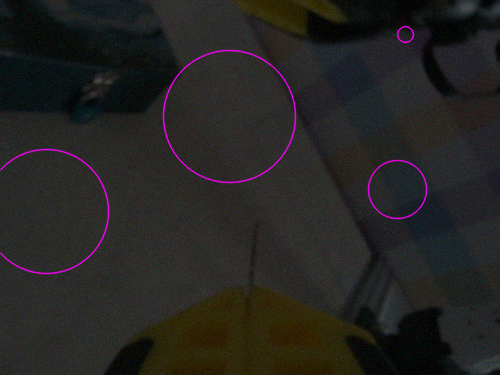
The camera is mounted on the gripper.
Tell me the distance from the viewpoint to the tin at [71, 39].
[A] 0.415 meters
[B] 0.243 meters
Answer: [B]
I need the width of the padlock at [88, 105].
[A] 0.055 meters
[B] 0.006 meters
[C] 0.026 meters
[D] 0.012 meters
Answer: [C]
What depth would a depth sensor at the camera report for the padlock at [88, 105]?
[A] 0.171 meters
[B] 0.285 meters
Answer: [B]
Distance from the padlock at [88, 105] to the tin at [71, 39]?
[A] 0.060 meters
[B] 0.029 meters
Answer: [A]
